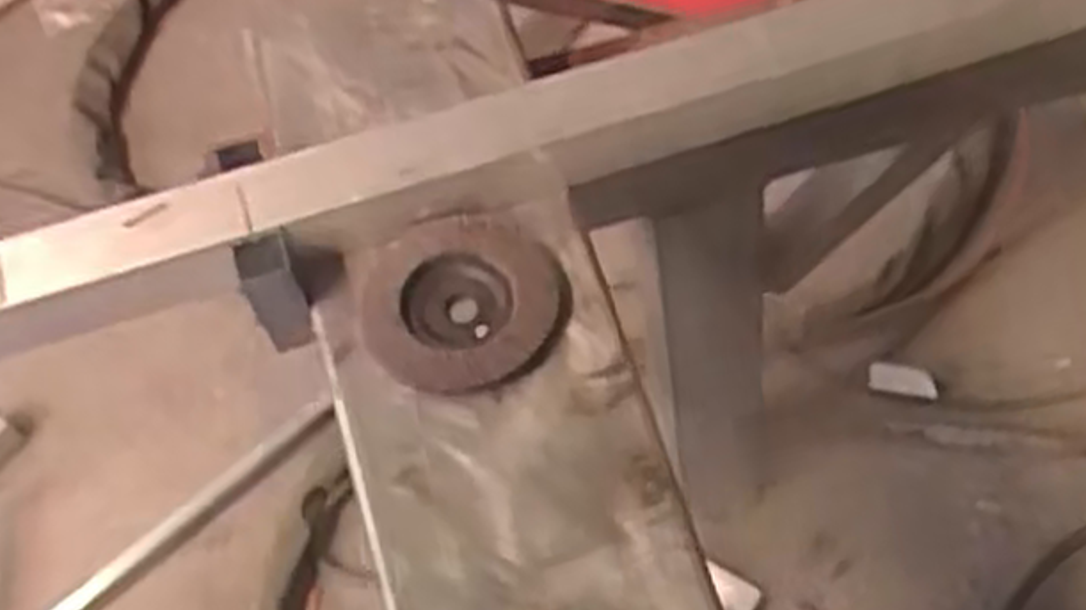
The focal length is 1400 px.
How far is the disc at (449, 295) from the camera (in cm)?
70.2
